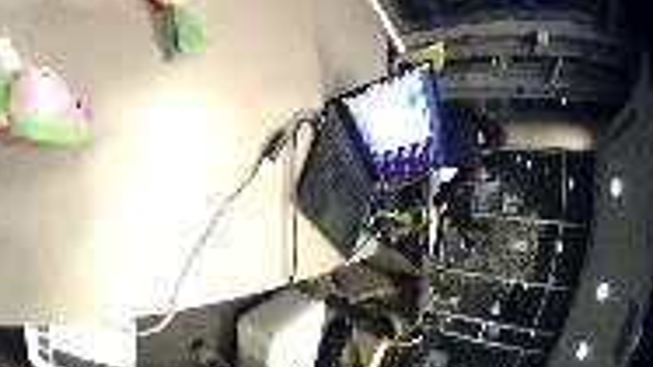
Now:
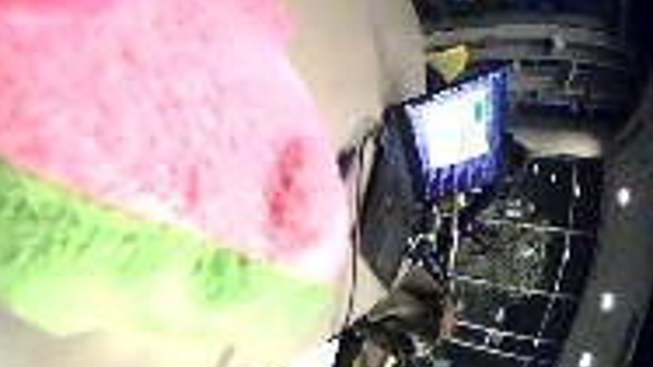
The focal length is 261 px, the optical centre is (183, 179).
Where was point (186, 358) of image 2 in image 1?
[156, 259]
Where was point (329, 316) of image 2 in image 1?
[277, 261]
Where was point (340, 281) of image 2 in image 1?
[283, 233]
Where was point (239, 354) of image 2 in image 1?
[195, 268]
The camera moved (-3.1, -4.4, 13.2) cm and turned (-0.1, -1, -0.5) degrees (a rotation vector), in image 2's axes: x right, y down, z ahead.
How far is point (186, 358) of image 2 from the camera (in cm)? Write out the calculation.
In image 1: (156, 259)
Lens distortion: too large to triangulate
Depth by eye ≈ 18.3 cm
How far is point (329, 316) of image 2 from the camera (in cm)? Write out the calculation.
In image 1: (277, 261)
Lens distortion: too large to triangulate
Depth by eye ≈ 31.8 cm
